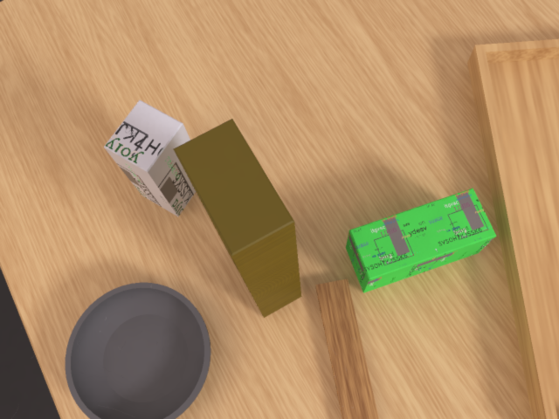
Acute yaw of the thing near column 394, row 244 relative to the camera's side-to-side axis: 19°
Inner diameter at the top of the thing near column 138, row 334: 91 millimeters
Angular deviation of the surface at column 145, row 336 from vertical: 90°
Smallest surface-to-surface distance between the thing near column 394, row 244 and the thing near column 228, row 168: 43 millimeters
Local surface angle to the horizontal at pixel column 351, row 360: 0°
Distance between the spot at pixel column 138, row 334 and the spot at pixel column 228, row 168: 201 millimeters
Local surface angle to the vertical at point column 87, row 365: 50°
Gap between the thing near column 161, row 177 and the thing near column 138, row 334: 58 millimeters
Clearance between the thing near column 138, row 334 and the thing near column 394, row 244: 113 millimeters
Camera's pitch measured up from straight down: 20°
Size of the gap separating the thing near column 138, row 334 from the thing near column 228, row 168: 37 millimeters
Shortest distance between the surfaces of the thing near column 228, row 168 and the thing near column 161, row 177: 46 millimeters
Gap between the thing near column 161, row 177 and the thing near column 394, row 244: 123 millimeters
